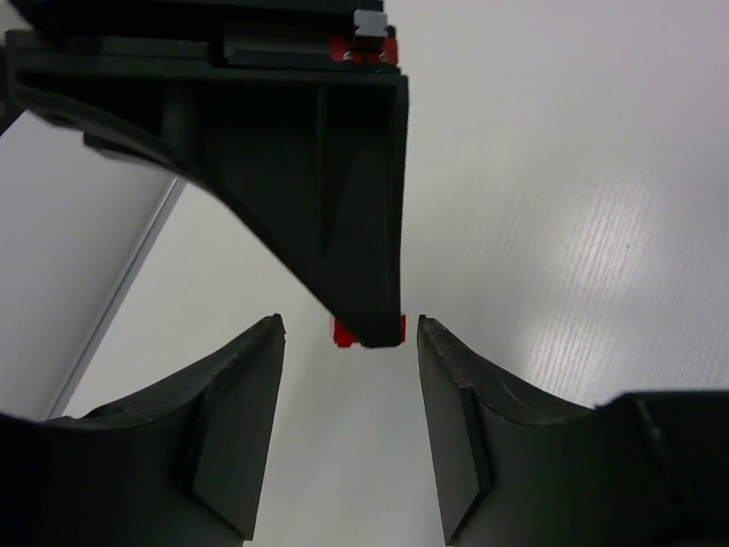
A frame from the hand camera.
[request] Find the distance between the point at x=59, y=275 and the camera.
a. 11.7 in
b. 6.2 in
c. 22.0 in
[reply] c
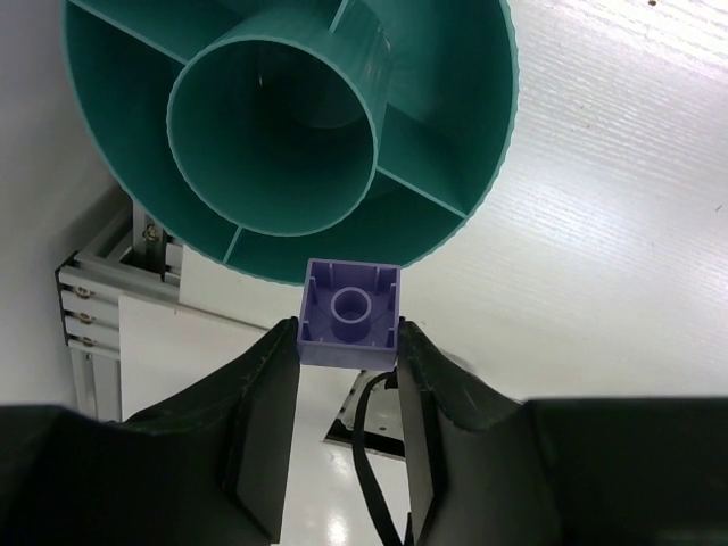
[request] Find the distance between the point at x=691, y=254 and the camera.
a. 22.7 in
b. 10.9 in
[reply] b
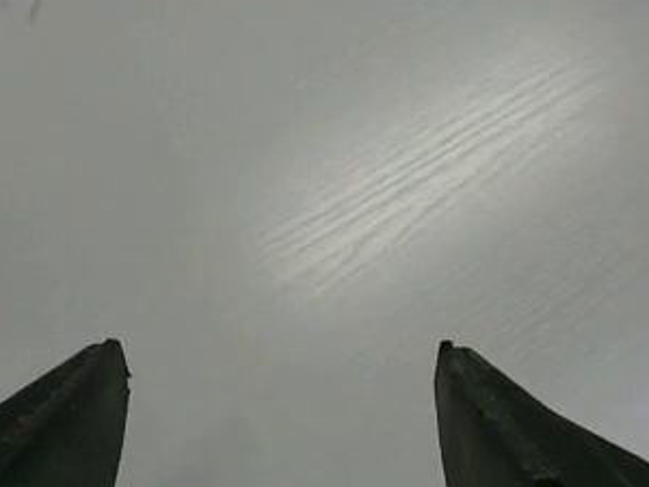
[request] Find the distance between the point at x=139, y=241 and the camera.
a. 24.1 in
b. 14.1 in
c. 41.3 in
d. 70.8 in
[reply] b
